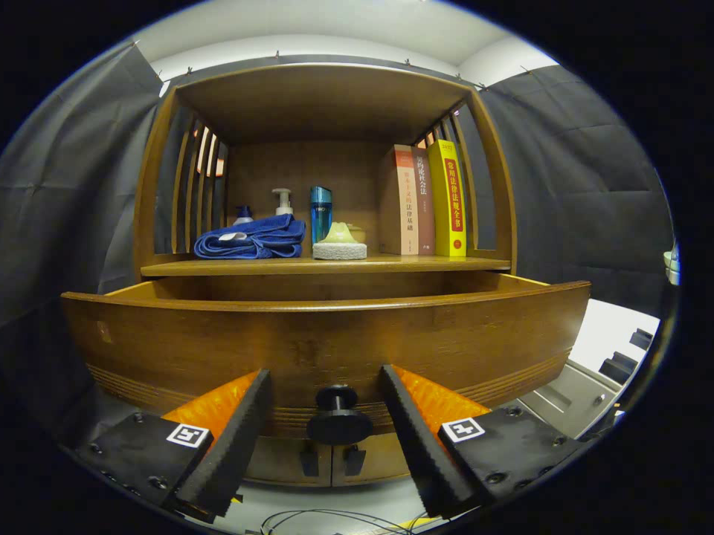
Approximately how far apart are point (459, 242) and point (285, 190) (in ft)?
1.416

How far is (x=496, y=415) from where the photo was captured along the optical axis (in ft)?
0.221

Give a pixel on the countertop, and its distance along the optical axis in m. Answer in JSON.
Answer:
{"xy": [323, 265], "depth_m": 0.288}

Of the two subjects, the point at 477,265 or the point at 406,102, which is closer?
the point at 477,265

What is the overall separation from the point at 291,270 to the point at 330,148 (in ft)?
1.728

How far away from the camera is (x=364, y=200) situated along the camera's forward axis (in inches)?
25.64

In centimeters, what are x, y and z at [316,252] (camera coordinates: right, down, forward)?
(-5.6, -2.5, 33.5)

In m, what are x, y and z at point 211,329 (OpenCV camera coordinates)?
(-0.090, 0.045, 0.128)

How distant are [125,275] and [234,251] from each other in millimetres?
782

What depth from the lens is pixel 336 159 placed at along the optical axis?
630mm

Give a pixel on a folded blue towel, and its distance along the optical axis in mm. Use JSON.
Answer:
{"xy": [249, 239], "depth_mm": 368}

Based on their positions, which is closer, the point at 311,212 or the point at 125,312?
the point at 125,312

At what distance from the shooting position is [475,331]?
0.520 ft

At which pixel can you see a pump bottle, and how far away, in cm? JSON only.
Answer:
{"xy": [283, 201], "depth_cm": 58.9}

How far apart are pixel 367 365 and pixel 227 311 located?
9.7cm

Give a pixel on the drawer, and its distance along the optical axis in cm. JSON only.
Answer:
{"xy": [323, 342], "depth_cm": 14.0}

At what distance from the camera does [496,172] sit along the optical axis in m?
0.325

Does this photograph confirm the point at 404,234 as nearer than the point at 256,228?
No

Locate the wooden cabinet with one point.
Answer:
(323, 186)

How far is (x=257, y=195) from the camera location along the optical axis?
60.5 cm

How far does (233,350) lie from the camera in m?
0.132

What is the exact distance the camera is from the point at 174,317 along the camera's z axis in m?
0.123
